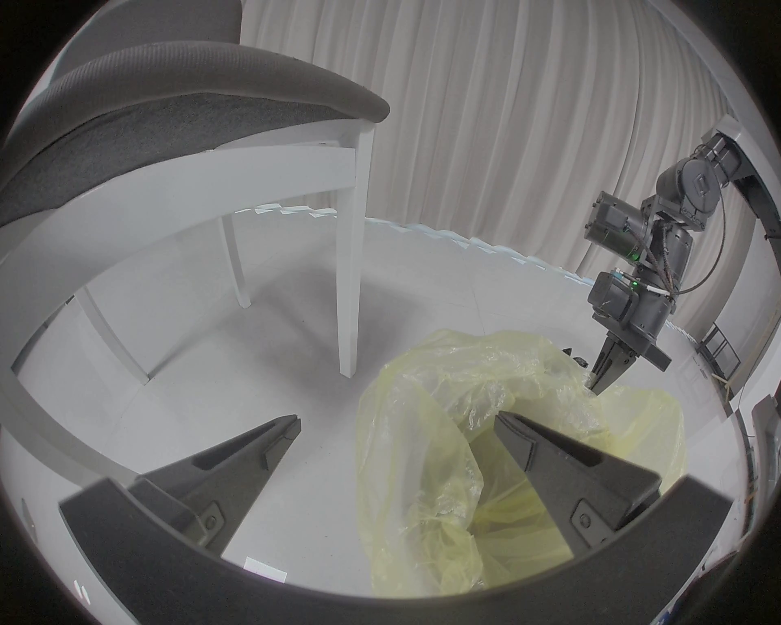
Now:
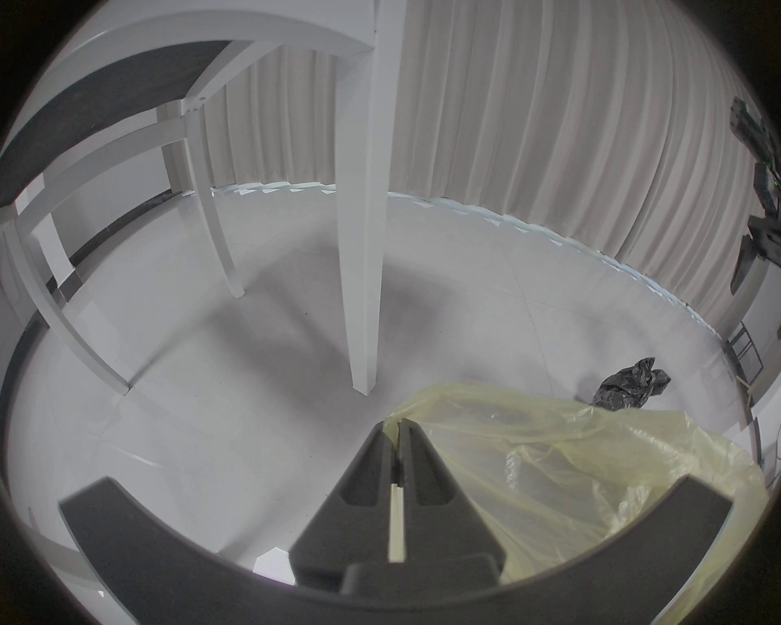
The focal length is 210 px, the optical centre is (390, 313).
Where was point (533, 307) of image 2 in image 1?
[485, 316]
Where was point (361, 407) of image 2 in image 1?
[345, 387]
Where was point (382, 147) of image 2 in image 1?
[358, 229]
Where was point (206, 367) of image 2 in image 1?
[222, 361]
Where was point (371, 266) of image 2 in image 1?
[352, 287]
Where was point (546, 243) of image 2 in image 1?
[508, 262]
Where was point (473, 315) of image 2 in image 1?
[433, 323]
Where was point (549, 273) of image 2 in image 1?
[506, 288]
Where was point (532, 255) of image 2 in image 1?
[492, 274]
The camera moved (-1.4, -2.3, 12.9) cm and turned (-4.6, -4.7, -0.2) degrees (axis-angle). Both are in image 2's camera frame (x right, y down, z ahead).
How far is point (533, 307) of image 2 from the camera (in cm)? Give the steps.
Match in image 1: (485, 316)
Lens distortion: too large to triangulate
Depth by eye ≈ 48.7 cm
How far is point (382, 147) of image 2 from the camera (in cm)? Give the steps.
Match in image 1: (358, 229)
Lens distortion: too large to triangulate
Depth by eye ≈ 10.2 cm
